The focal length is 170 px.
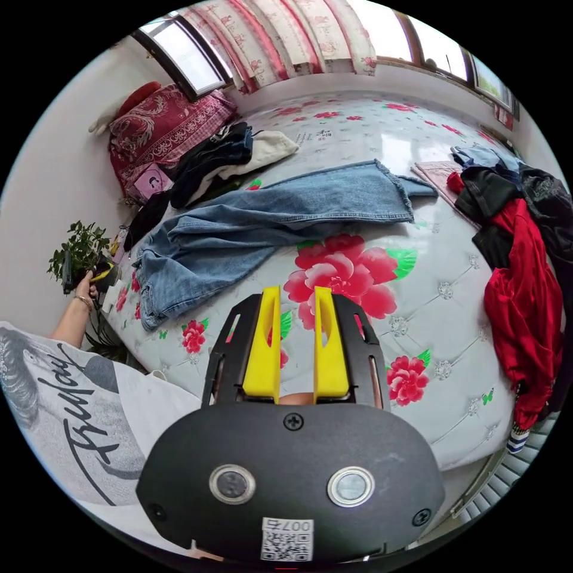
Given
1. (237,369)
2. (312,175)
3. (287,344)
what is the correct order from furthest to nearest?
(312,175) > (287,344) > (237,369)

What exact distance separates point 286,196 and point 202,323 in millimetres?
365

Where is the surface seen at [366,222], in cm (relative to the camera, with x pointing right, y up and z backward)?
(18.1, 15.2, -32.7)

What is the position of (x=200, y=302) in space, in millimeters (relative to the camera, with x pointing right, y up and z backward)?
(-205, -25, -374)

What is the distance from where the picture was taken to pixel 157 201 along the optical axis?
2.262 ft

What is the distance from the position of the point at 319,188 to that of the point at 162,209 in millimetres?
842

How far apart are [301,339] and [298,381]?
0.074 m

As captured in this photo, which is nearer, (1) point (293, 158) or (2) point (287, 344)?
(2) point (287, 344)

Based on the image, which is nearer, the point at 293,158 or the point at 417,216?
the point at 417,216

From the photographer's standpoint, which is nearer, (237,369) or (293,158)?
(237,369)

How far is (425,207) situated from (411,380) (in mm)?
387

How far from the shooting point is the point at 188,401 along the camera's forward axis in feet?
0.913

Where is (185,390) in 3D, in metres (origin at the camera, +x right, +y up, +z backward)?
(-0.228, -0.225, -0.304)

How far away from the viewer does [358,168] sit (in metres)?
0.377

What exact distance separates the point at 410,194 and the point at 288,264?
354 mm

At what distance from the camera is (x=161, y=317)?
1.347 feet

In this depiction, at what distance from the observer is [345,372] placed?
64 millimetres

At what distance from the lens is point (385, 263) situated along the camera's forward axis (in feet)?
0.928

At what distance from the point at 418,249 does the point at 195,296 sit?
0.506 m

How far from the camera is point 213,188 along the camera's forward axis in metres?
0.541

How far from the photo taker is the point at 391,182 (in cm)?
31.0

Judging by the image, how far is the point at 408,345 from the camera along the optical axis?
22.3 cm

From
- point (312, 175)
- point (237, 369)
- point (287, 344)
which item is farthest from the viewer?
point (312, 175)
